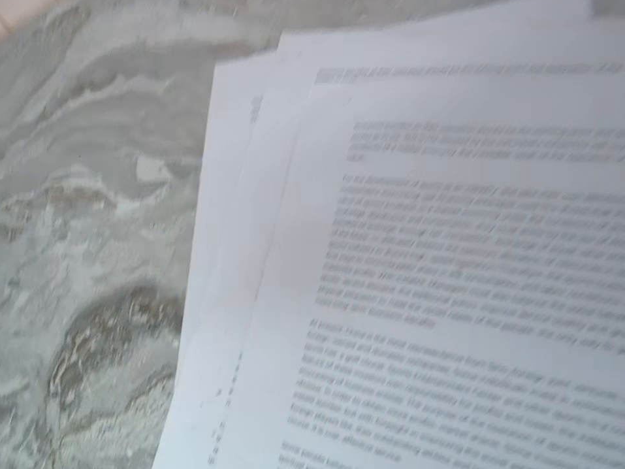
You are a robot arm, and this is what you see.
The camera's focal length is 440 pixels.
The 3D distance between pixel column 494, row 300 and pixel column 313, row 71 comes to 17.0 cm.
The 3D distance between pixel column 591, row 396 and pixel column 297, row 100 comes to 21.1 cm.
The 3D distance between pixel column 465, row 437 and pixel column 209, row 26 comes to 30.6 cm.
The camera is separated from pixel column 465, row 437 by 23.0 cm.
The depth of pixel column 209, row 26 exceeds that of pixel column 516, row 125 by 6.6 cm.
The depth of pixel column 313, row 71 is 31.4 cm.
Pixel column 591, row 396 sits 23.2 cm from the camera.
